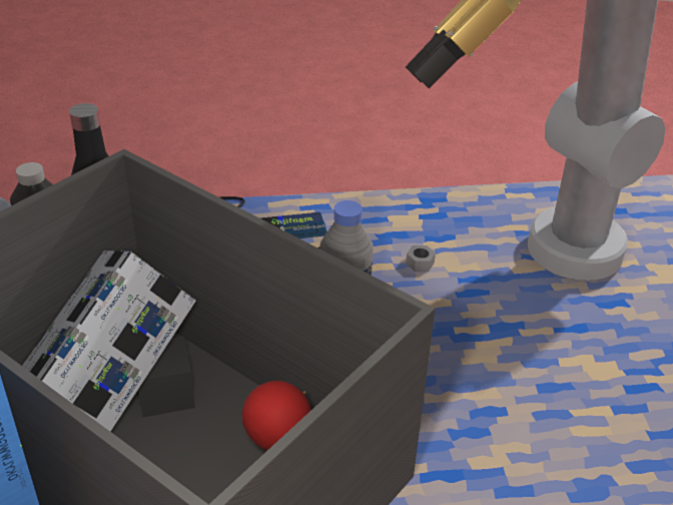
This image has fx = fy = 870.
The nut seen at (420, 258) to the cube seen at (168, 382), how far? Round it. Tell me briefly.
About 39 cm, straight-line.
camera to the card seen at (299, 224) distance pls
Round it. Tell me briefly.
117 cm or so.
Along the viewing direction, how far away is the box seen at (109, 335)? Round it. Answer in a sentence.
It's about 81 cm away.
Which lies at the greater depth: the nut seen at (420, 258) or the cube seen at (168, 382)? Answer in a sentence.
The more distant is the nut.
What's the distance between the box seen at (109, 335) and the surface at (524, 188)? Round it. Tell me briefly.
About 68 cm, straight-line.
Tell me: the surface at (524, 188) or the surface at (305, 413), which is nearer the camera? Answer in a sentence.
The surface at (305, 413) is in front.
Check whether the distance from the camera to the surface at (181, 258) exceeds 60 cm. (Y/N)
Y
